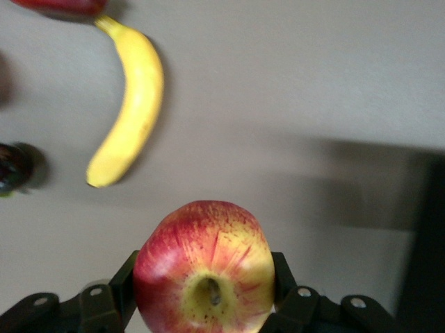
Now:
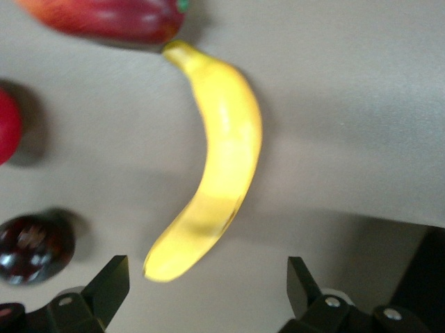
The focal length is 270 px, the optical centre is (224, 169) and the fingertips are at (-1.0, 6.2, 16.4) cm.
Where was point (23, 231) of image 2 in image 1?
out of view
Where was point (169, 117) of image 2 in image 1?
[102, 69]
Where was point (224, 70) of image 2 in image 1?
[134, 33]
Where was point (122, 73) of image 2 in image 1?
[67, 38]
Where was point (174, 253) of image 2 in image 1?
[106, 162]
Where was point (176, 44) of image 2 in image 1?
[103, 16]
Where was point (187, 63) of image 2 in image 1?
[111, 29]
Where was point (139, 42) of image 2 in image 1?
[77, 13]
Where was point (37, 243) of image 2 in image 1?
[4, 158]
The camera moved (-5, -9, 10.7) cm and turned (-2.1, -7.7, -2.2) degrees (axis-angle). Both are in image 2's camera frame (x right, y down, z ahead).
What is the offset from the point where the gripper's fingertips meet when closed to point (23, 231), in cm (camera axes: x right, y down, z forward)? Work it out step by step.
Match in image 1: out of view, so can't triangulate
Depth: about 21.1 cm
Right of the camera: about -15.9 cm
Down from the camera: about 4.9 cm
From the fingertips = (right, down, depth) - fingertips = (-15.9, 4.9, 21.1) - (-1.0, 6.2, 16.4) = (-14.9, -1.3, 4.7) cm
Between the fingers? no
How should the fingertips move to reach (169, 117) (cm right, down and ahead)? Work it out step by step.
Match in image 1: (102, 69)
Lens distortion: small
Without the rotation = (102, 69) rotated by (2.1, 7.7, 2.2) degrees = (146, 59)
Shift in y = 59 - 117 = -58 px
Pixels from centre = 59 - 169 = -110 px
Depth = (focal length * move down - pixels from centre * move ahead) / shift = (270 * (-9) - (-110) * 10.7) / (-58) = (-2430 - (-1177)) / (-58) = -1253 / (-58) = 21.6 cm
Right of the camera = (x - centre x) * depth / focal length = (169 - 224) * 21.6 / 270 = -4.4 cm
Down from the camera = (y - centre y) * depth / focal length = (117 - 169) * 21.6 / 270 = -4.2 cm
From the fingertips = (right, down, depth) - fingertips = (-4.4, -4.2, 21.6) - (-1.0, 6.2, 16.4) = (-3.4, -10.4, 5.2) cm
Between the fingers? no
